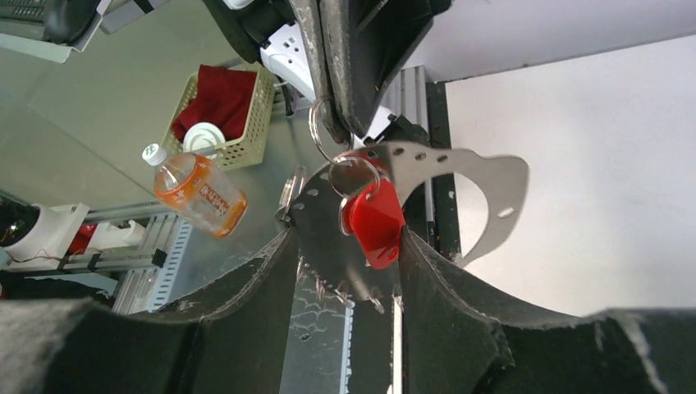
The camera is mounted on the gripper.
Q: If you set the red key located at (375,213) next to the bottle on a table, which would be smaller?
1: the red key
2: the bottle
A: 1
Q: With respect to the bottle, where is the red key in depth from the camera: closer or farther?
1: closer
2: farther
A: 1
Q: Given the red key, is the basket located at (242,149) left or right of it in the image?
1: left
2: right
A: 1
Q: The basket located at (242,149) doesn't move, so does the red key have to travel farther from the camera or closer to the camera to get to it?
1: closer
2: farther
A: 2
